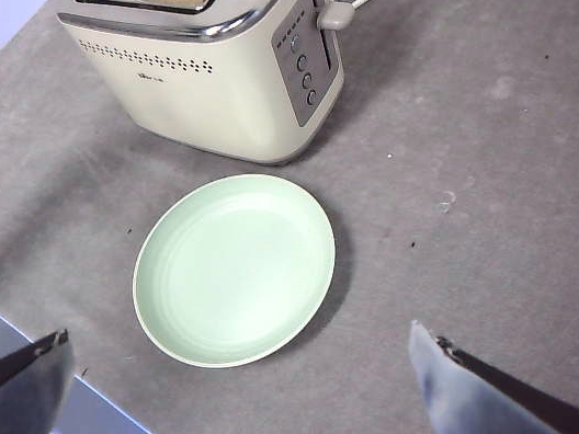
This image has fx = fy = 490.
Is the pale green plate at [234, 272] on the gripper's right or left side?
Left, no doubt.
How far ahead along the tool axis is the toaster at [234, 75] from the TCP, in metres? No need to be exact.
Around 0.31 metres forward.
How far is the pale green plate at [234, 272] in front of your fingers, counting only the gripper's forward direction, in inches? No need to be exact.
13 inches or so.
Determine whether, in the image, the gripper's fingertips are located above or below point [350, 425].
In the image, the gripper's fingertips are above point [350, 425].
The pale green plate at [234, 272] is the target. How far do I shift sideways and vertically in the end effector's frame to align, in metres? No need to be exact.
Shift 0.01 metres left and 0.12 metres down.
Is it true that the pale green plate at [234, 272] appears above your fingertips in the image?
Yes.
